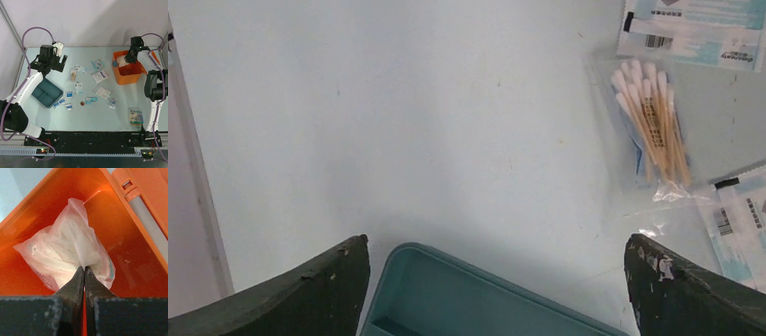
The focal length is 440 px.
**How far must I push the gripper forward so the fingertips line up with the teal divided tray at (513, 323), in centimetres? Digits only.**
6.5

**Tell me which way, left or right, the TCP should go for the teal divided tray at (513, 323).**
right

